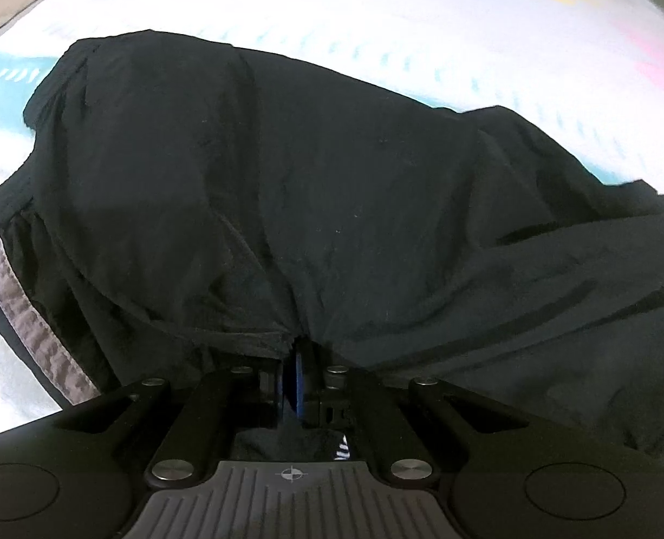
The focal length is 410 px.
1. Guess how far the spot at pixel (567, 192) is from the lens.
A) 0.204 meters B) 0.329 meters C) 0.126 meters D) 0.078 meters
A
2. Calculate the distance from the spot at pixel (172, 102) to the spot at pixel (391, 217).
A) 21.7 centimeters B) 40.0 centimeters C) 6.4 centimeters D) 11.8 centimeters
D
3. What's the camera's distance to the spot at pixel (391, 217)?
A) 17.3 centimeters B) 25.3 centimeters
A
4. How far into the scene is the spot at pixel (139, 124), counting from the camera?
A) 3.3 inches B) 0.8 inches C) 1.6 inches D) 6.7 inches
D
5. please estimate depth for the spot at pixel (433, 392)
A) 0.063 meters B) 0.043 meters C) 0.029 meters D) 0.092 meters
D
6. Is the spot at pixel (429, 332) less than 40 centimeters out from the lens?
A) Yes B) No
A
